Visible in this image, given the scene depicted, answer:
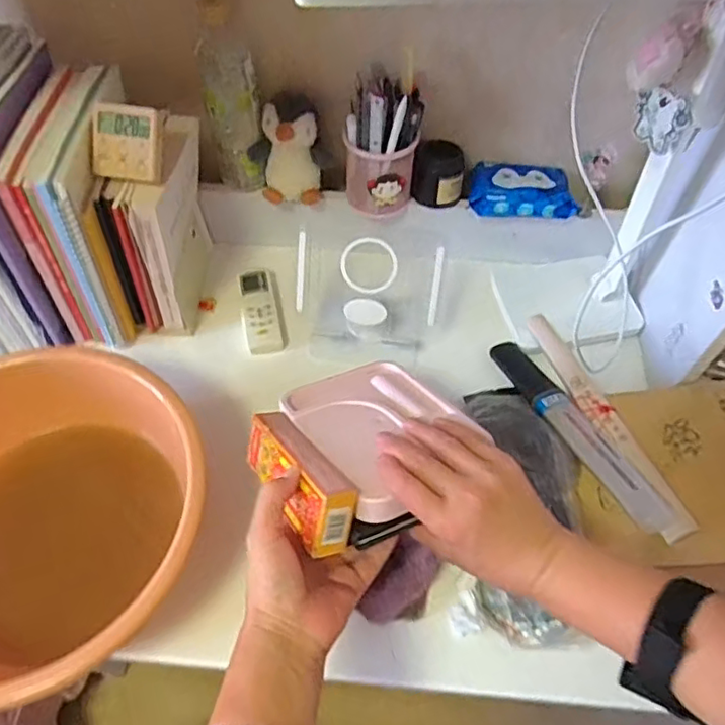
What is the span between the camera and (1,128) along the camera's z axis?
565 mm

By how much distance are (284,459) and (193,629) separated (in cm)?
35.4

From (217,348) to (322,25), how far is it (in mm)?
385

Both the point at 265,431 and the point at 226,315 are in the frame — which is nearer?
the point at 265,431

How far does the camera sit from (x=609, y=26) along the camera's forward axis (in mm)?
616

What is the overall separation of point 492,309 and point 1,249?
21.70 inches

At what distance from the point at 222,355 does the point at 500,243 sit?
1.272ft

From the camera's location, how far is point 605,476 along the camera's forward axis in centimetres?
57.6

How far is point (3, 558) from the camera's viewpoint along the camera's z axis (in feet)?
1.994

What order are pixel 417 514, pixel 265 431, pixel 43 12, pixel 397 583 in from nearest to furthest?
pixel 417 514 → pixel 265 431 → pixel 397 583 → pixel 43 12

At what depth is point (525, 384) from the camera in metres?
0.698

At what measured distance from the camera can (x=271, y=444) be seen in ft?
1.624

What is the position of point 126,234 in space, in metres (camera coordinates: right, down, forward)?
(-0.244, -0.132, 0.628)

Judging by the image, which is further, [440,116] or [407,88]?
[440,116]

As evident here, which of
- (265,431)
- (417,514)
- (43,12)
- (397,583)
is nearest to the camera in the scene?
(417,514)

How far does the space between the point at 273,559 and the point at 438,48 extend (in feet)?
1.798

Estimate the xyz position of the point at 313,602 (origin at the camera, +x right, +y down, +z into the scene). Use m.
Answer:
(-0.033, 0.163, 0.412)

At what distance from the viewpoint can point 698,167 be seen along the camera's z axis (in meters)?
0.635

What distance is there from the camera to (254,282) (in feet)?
2.585

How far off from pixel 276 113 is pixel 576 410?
18.07 inches

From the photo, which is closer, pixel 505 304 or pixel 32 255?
pixel 32 255

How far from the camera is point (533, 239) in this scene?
78.8 centimetres

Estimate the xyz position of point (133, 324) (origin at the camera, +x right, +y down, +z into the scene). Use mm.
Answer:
(-282, -47, 749)
